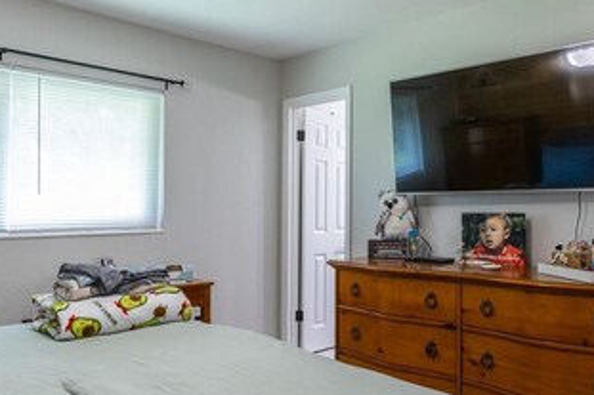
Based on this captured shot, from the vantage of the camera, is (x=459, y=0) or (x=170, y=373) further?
(x=459, y=0)

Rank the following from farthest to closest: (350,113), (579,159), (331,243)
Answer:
(331,243) > (350,113) > (579,159)

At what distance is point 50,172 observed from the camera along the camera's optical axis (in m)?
3.27

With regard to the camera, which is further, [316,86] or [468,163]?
[316,86]

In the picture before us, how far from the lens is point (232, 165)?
4095mm

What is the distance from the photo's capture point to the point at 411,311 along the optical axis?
8.96 ft

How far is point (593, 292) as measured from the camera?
2077mm

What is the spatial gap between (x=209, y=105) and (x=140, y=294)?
2027mm

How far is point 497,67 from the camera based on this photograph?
281 centimetres

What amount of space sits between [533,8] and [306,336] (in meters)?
2.90

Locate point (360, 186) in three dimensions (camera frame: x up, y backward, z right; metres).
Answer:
(0.08, -3.79, 0.46)

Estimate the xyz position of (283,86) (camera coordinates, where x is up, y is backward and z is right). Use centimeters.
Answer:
(89, -441, -9)

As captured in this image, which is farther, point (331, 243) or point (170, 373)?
point (331, 243)

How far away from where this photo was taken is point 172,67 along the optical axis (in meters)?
3.78

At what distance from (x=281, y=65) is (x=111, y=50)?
1.41m

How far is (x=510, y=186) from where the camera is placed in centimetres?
278

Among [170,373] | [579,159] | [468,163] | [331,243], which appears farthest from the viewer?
[331,243]

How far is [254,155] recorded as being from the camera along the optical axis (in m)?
4.23

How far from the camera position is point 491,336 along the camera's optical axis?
2.39 m

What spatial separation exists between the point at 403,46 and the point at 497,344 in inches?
79.8

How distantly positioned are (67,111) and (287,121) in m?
1.66

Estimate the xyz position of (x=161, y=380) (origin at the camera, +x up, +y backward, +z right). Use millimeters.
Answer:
(-516, -1502, -375)

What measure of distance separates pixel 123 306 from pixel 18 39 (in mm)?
1859
